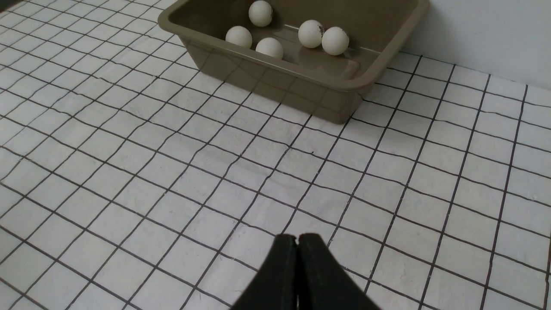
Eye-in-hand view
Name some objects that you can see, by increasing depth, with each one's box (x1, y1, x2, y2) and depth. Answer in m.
1. brown plastic bin: [158, 0, 429, 123]; 0.434 m
2. white ball: [255, 37, 283, 59]; 0.561 m
3. white ball: [322, 27, 350, 56]; 0.582 m
4. white ball: [225, 26, 252, 49]; 0.585 m
5. white ball: [298, 20, 324, 48]; 0.594 m

